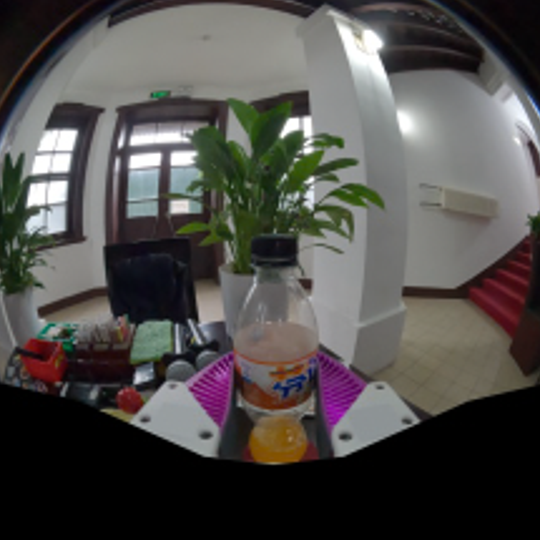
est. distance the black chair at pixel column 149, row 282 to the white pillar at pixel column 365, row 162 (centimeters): 110
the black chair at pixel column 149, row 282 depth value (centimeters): 75
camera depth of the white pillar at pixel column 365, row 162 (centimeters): 90
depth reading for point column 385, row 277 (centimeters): 110
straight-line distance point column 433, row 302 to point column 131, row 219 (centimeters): 466
